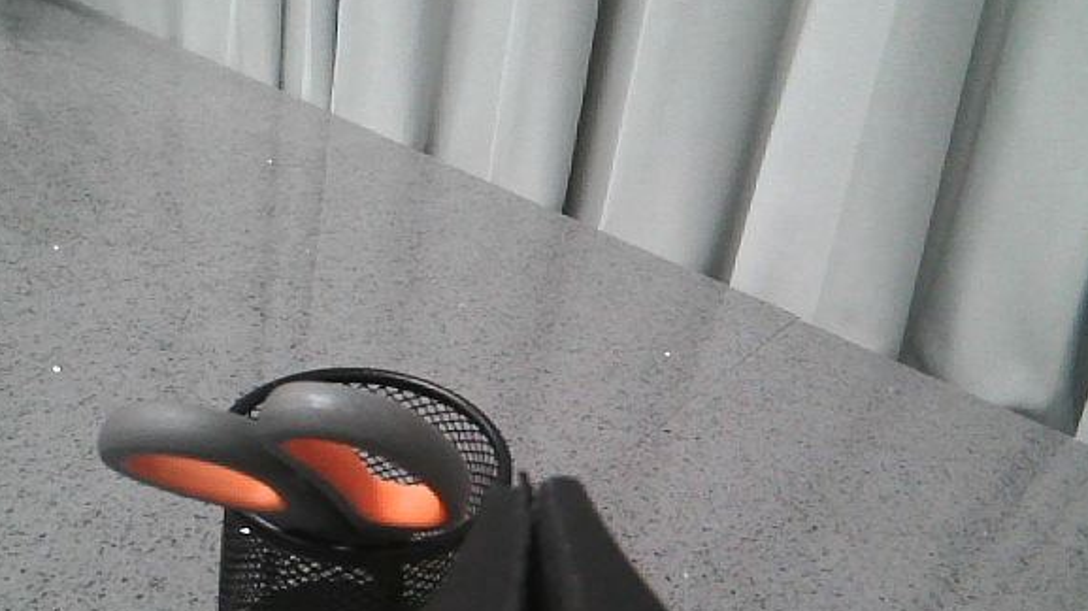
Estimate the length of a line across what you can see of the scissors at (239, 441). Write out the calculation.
Real span ≈ 7.6 cm
Edge pixels: (114, 414), (467, 492)
Span in the image = √((467 − 114)² + (492 − 414)²) = 362 px
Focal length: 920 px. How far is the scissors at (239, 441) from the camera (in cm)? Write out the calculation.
Depth = focal length × real span / span in the image = 920 × 7.6 / 362 = 19.3 cm
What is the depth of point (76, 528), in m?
0.354
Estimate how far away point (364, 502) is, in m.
0.218
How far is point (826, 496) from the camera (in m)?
0.470
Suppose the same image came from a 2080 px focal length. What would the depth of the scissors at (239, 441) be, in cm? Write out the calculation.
Depth = focal length × real span / span in the image = 2080 × 7.6 / 362 = 43.7 cm
